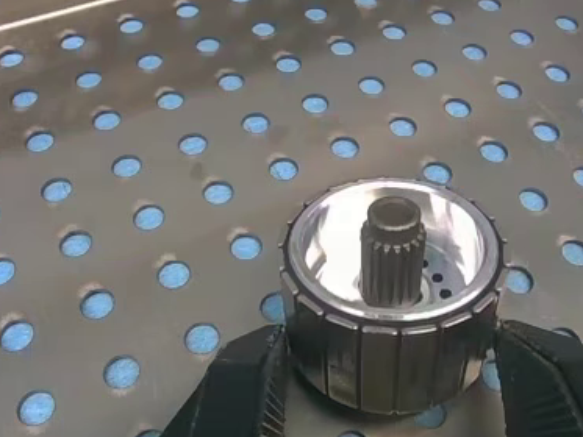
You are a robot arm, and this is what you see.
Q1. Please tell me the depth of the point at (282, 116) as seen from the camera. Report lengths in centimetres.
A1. approx. 15 cm

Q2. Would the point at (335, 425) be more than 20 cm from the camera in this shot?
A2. nope

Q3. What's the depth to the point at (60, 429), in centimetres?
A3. approx. 11 cm

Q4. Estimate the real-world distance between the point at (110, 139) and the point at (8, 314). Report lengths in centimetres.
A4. approx. 5 cm

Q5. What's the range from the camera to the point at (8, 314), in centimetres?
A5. approx. 12 cm

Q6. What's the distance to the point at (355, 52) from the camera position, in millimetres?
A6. approx. 170 mm

